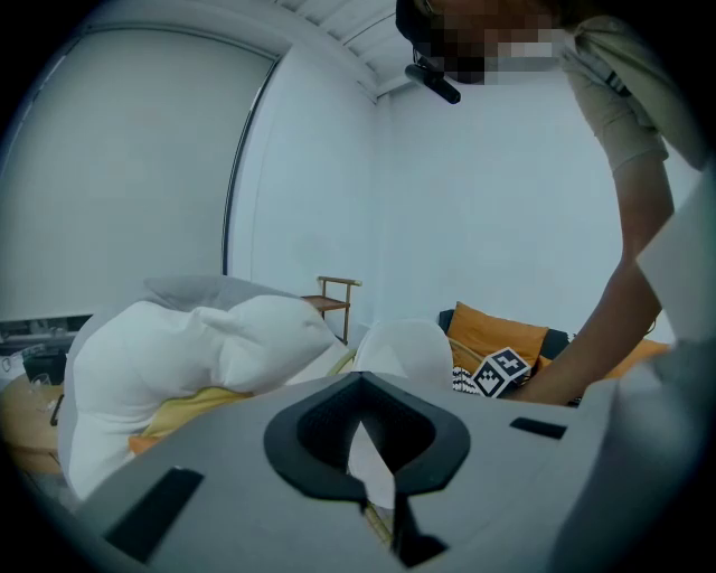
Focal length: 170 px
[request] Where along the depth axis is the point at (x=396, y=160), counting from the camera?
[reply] Looks like 49 inches.
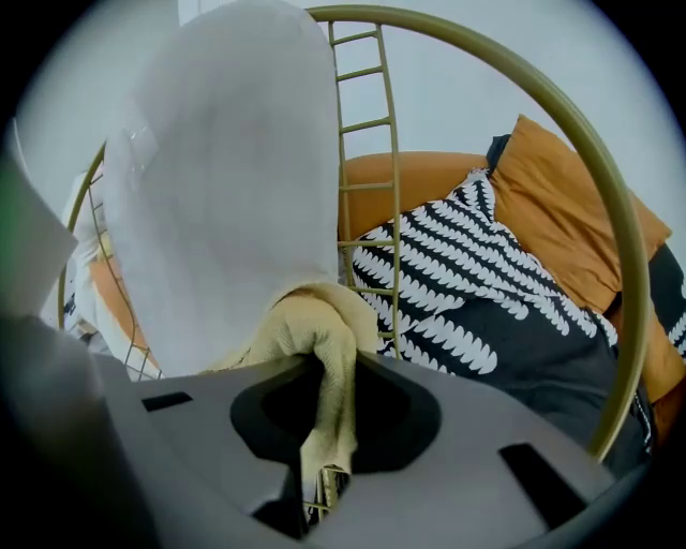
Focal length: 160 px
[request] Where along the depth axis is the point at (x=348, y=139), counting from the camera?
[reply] Looks like 31 inches.
